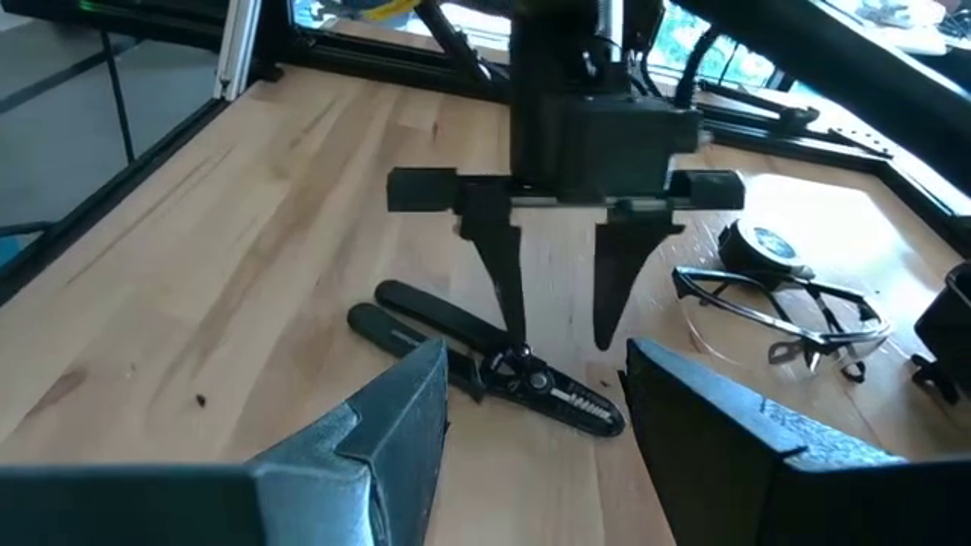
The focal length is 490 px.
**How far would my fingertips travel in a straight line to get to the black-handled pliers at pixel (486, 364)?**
It's 16.3 cm.

